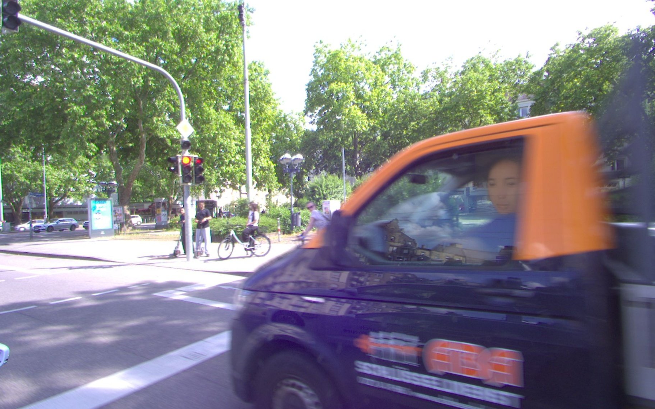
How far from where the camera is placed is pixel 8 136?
24.6m

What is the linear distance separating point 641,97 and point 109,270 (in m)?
11.3

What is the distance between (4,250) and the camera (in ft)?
57.6

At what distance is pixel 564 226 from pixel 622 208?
0.31 metres

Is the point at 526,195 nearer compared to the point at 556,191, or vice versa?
the point at 556,191

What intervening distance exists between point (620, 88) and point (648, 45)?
0.32 meters

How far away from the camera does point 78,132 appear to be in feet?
64.5

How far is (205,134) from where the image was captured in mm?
29337

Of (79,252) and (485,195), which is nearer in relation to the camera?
(485,195)

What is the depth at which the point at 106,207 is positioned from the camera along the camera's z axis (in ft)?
72.8

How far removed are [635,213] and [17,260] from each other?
17464 millimetres

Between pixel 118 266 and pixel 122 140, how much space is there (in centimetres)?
2677

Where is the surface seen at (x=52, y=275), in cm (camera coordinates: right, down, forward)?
(-719, 179, 913)

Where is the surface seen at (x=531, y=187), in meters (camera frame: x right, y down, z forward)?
(0.89, -0.07, 1.56)

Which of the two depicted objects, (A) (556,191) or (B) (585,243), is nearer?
(B) (585,243)

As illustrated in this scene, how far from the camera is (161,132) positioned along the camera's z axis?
72.0 feet

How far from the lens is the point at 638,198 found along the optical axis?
4.52ft

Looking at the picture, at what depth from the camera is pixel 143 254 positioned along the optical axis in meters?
12.9

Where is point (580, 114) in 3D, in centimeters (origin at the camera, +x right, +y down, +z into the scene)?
(108, -37, 154)

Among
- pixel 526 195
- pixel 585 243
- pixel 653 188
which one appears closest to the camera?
pixel 653 188

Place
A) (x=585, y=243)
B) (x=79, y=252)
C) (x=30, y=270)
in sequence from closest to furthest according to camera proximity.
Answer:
(x=585, y=243) → (x=30, y=270) → (x=79, y=252)

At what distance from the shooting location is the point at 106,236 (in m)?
21.9

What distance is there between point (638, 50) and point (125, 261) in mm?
13106
